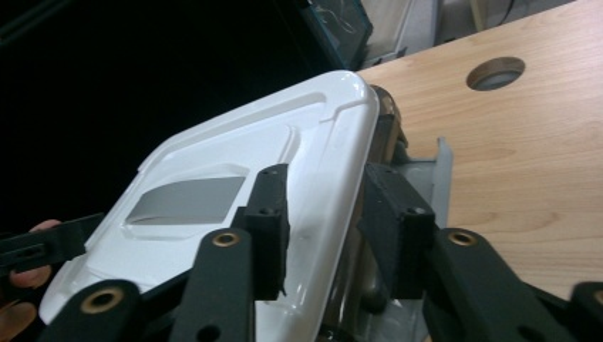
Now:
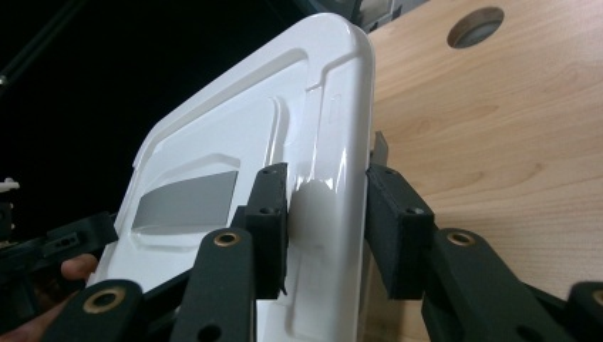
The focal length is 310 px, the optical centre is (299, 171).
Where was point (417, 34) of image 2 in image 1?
[436, 71]
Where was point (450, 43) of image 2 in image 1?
[468, 84]
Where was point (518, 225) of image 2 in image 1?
[530, 272]
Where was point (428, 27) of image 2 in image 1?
[448, 66]
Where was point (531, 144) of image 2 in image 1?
[547, 193]
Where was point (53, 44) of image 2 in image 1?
[58, 16]
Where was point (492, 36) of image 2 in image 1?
[512, 84]
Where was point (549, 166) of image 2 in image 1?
[566, 216]
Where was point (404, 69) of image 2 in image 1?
[420, 101]
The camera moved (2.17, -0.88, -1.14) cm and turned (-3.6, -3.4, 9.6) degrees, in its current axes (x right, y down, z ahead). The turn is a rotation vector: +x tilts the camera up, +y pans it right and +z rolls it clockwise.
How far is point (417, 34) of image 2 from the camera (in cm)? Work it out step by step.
Match in image 1: (436, 71)
Lens distortion: small
With the camera's turn undone = (436, 71) rotated by (3.6, 3.4, -9.6) degrees = (441, 22)
Shift in x = 441 - 417 = 24 px
Pixels from centre = 441 - 299 = 142 px
Depth = (focal length * move right - pixels from centre * move ahead) / shift = (310 * 2.17 - 142 * (-1.14)) / 24 = (672.7 - (-161.88)) / 24 = 834.58 / 24 = 34.8 cm
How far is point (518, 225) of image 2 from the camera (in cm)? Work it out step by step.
Match in image 1: (530, 272)
Lens distortion: small
With the camera's turn undone = (530, 272) rotated by (3.6, 3.4, -9.6) degrees = (569, 213)
Shift in x = 569 - 518 = 51 px
Pixels from centre = 569 - 299 = 270 px
Depth = (focal length * move right - pixels from centre * move ahead) / shift = (310 * 2.17 - 270 * (-1.14)) / 51 = (672.7 - (-307.8)) / 51 = 980.5 / 51 = 19.2 cm
